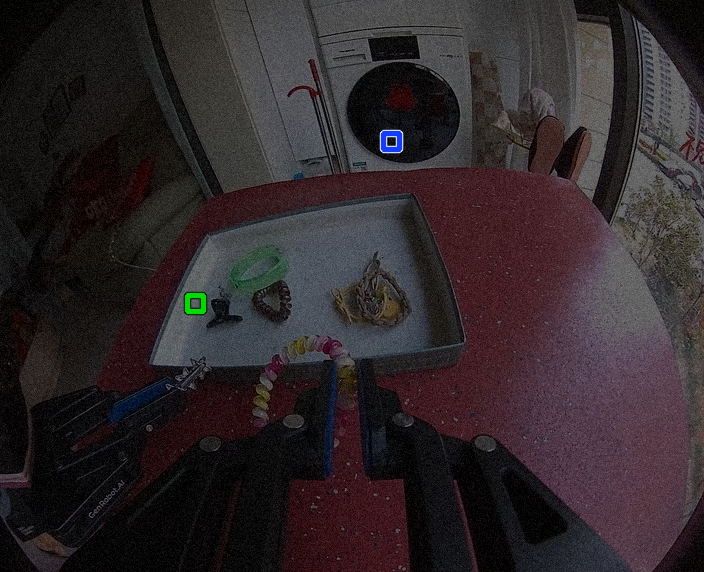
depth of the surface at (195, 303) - 308 mm
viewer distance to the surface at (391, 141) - 1065 mm
